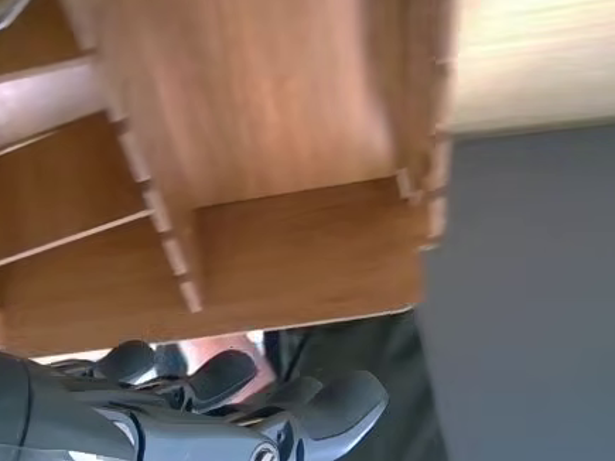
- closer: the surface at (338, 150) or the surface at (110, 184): The surface at (110, 184)
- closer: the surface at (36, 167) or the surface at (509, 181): The surface at (36, 167)
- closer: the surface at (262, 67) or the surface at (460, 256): The surface at (262, 67)
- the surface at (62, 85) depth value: 22.7 centimetres
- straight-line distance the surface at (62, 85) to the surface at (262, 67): 7.8 centimetres
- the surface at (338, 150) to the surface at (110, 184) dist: 10.0 centimetres
